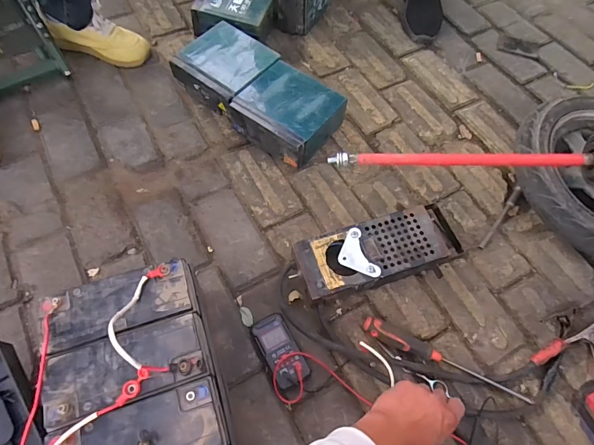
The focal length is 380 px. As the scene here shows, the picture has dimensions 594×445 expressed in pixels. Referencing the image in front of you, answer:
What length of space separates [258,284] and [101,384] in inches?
11.52

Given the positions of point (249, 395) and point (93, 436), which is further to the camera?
point (249, 395)

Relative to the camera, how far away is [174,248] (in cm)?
67.3

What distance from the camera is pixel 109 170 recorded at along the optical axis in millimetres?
737

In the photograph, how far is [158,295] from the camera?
465 mm

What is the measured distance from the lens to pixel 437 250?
638mm

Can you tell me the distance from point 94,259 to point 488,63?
0.98m

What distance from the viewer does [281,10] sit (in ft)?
2.96

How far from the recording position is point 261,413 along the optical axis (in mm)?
569

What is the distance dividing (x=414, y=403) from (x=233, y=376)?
27.1cm

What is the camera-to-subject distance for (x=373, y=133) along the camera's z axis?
0.82 m

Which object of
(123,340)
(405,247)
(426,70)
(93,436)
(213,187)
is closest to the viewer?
(93,436)

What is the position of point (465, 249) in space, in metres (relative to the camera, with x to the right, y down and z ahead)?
(0.314, 0.051, 0.703)

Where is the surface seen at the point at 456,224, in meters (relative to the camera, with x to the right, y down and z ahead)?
(0.305, 0.003, 0.725)

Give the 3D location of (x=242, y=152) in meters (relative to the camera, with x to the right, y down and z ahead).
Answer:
(-0.111, -0.143, 0.774)

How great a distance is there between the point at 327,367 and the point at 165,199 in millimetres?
420

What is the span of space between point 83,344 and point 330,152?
55.7 cm

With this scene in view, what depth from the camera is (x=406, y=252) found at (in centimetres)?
63.4

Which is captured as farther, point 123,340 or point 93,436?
point 123,340

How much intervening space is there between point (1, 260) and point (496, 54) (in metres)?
1.15

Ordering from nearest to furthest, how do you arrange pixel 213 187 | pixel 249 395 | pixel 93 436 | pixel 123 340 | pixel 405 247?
pixel 93 436 → pixel 123 340 → pixel 249 395 → pixel 405 247 → pixel 213 187

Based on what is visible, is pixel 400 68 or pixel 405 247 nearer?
pixel 405 247

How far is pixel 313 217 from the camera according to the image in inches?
28.34
